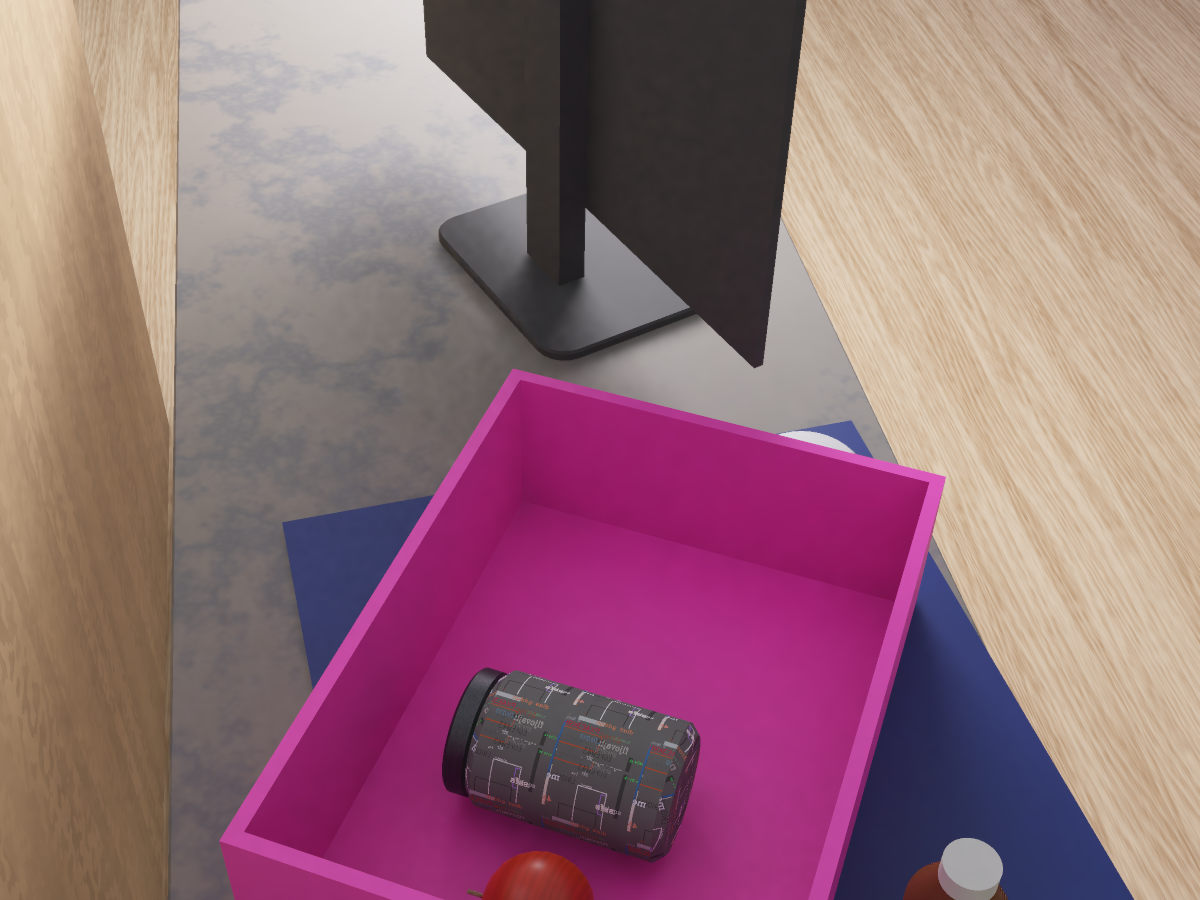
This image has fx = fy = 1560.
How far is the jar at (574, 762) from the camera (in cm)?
90.8
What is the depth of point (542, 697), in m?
0.91
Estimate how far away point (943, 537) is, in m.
2.31
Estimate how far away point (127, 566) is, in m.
1.88
